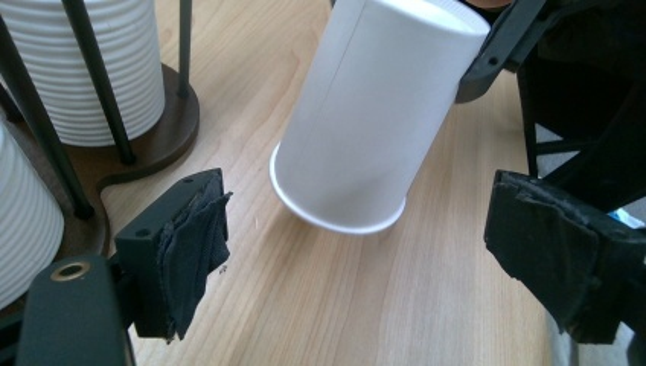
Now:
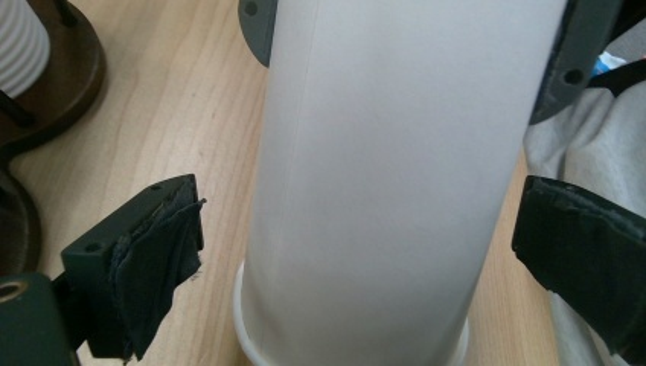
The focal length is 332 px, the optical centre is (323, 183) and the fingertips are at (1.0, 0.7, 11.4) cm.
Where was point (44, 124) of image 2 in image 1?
[142, 166]
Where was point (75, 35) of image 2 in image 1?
[183, 105]
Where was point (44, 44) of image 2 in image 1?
[161, 106]
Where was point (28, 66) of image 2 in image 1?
[146, 120]
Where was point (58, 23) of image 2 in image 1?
[174, 94]
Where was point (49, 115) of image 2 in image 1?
[147, 159]
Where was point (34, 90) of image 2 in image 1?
[142, 139]
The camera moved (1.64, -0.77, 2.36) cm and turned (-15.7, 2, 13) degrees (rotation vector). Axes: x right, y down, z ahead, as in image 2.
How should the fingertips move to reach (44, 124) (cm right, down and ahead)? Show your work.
Match in image 1: (142, 166)
Lens distortion: small
With the camera's turn undone = (142, 166) rotated by (15.7, -2, -13) degrees = (110, 117)
Parallax in x = 110 - 44 = 66 px
Pixels from centre = 110 - 323 = -213 px
Depth = (focal length · move right - pixels from centre · move ahead) / parallax = (332 · 1.64 - (-213) · 2.36) / 66 = (544.48 - (-502.68)) / 66 = 1047.16 / 66 = 15.9 cm
Right of the camera ≈ -13.5 cm
Down from the camera ≈ -2.9 cm
From the fingertips = (right, down, depth) - fingertips = (-13.5, -2.9, 15.9) - (1.0, 0.7, 11.4) = (-14.5, -3.6, 4.5) cm
If I closed now, would that point be between the fingertips? no
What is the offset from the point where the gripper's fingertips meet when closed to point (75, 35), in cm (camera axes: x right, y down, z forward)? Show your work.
Match in image 1: (183, 105)
Lens distortion: small
With the camera's turn undone = (183, 105) rotated by (15.7, -2, -13) degrees = (128, 39)
Parallax in x = 128 - 75 = 53 px
Pixels from centre = 128 - 323 = -195 px
Depth = (focal length · move right - pixels from centre · move ahead) / parallax = (332 · 1.64 - (-195) · 2.36) / 53 = (544.48 - (-460.2)) / 53 = 1004.68 / 53 = 19.0 cm
Right of the camera ≈ -14.4 cm
Down from the camera ≈ -8.5 cm
From the fingertips = (right, down, depth) - fingertips = (-14.4, -8.5, 19.0) - (1.0, 0.7, 11.4) = (-15.4, -9.2, 7.6) cm
If I closed now, would that point be between the fingertips? no
